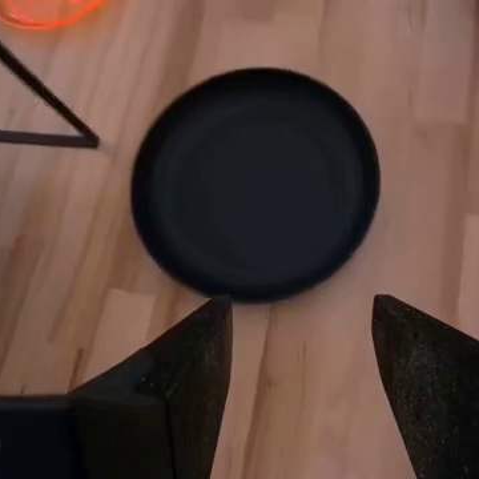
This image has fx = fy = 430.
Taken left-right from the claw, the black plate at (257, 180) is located 0.9 inches to the left.
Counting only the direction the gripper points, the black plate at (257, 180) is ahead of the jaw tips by 10.1 inches.
